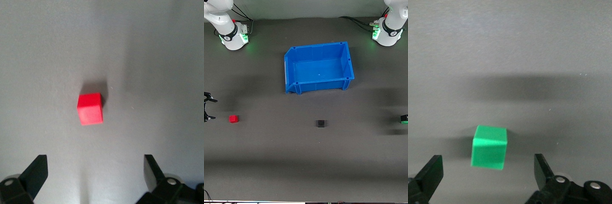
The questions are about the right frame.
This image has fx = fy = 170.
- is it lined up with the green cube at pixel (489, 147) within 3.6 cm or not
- Yes
